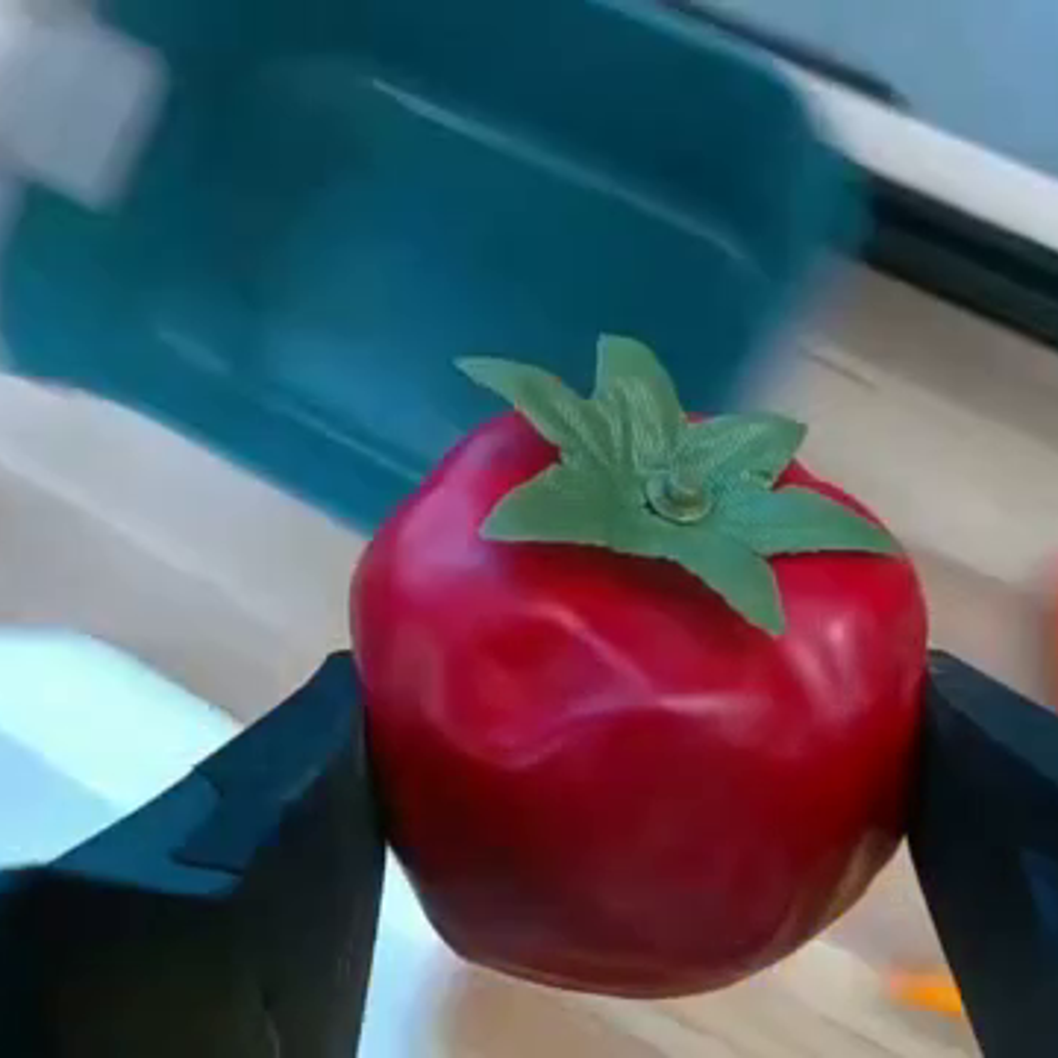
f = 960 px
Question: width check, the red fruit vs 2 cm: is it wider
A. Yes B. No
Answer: A. Yes

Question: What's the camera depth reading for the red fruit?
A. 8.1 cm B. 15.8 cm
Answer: A. 8.1 cm

